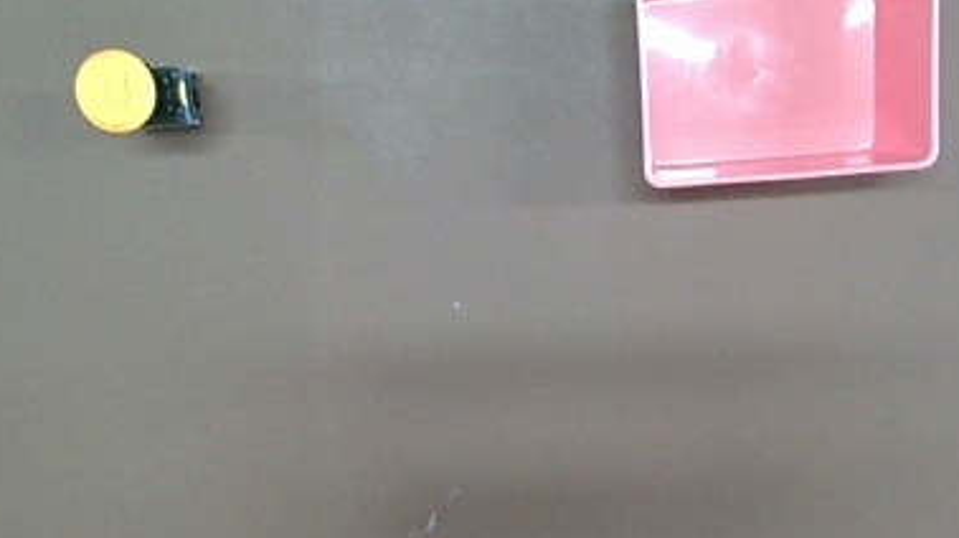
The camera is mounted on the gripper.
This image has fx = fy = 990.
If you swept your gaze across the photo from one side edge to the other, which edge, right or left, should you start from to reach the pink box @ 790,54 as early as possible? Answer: Right
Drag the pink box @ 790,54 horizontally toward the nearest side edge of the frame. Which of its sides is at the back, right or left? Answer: Left
